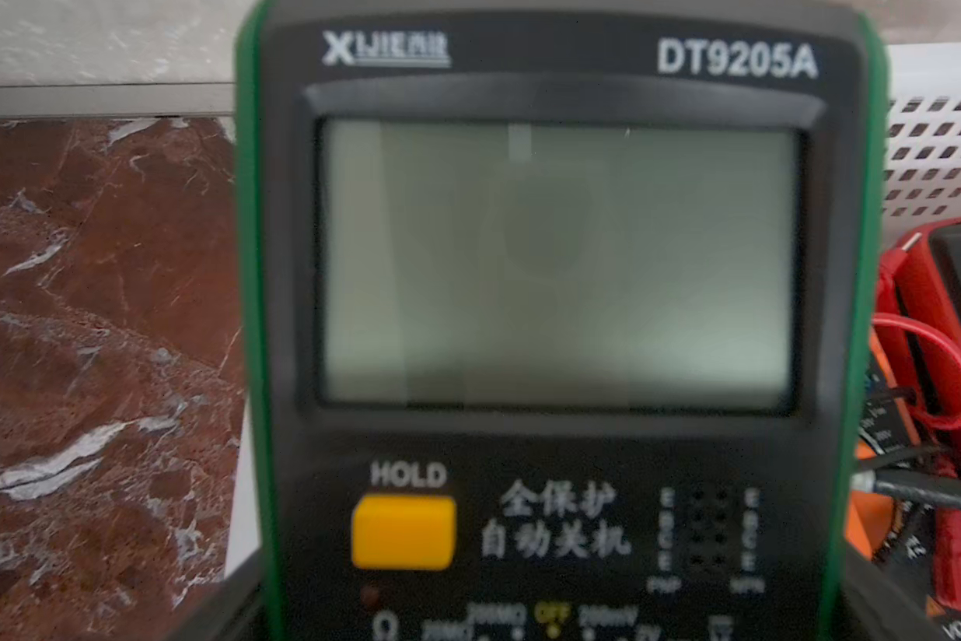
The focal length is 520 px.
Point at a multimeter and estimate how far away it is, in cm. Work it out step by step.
Position in the image: (561, 176)
Edge pixels: (248, 346), (867, 346)
Size in the image = 867 - 248 = 619 px
Actual size: about 8.0 cm
Distance from the camera = focal length * actual size / size in the image = 520 * 8.0 / 619 = 6.7 cm
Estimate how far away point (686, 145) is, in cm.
6.6
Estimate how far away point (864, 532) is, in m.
0.172
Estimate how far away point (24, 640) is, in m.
0.240
